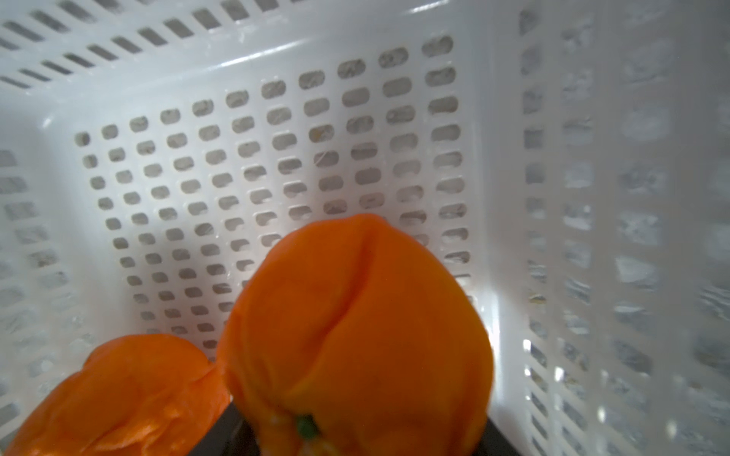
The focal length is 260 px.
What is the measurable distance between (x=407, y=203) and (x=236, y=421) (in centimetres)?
8.6

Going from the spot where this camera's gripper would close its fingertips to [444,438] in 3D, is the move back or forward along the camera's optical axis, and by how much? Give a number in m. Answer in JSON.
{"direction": "back", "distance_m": 0.039}

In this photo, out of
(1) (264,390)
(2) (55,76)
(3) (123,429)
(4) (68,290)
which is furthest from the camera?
(4) (68,290)

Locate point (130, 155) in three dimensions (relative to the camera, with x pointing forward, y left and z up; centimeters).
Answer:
(11.5, 10.0, 2.9)

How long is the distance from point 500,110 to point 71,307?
22.5 centimetres

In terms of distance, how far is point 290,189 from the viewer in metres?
0.111

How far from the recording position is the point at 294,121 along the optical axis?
0.104m

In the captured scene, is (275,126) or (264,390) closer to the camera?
(264,390)

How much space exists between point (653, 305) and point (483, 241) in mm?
50

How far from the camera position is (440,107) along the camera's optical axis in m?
0.096

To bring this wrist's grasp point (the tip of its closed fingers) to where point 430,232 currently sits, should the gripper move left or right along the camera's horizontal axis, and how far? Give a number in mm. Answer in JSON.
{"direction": "right", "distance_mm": 32}

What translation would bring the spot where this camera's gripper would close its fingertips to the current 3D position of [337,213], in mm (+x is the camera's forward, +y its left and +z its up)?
(15, 8, 55)

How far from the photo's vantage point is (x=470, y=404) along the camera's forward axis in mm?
60

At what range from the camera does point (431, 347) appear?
6.2 centimetres

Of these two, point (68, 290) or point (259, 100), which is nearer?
point (259, 100)

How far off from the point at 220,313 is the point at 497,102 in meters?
0.149

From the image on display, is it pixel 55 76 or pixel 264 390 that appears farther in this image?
pixel 55 76

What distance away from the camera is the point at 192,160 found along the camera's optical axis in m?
0.113

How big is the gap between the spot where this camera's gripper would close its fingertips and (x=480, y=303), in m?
0.060

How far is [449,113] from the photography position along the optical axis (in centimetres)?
9.6

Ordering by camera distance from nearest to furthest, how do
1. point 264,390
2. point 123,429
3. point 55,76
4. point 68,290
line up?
1. point 264,390
2. point 123,429
3. point 55,76
4. point 68,290

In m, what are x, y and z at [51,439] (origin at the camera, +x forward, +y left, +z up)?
(0.080, 0.094, -0.063)

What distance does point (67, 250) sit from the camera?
0.129 meters

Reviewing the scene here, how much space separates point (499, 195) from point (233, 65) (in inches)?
4.55

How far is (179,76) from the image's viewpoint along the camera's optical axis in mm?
104

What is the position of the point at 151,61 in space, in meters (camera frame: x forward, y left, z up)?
(0.103, 0.082, 0.061)

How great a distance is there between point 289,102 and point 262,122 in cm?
1.4
